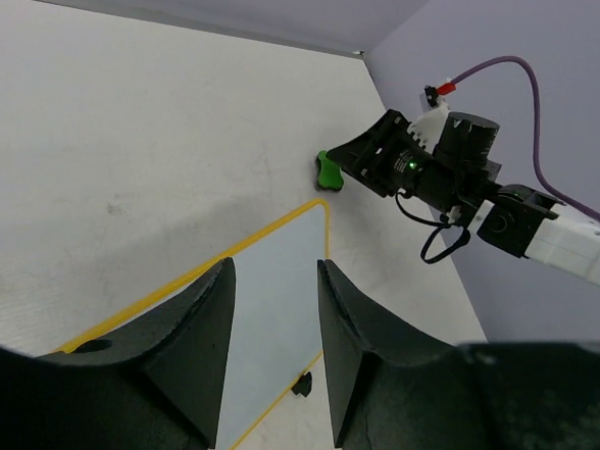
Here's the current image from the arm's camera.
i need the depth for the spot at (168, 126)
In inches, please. 19.5 inches
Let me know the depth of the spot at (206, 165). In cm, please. 51.2 centimeters
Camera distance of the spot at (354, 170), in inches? 21.7 inches
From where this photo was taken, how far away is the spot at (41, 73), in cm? 41.2 centimeters
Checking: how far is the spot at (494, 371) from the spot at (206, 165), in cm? 50.7 centimeters
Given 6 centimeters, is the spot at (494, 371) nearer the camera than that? yes
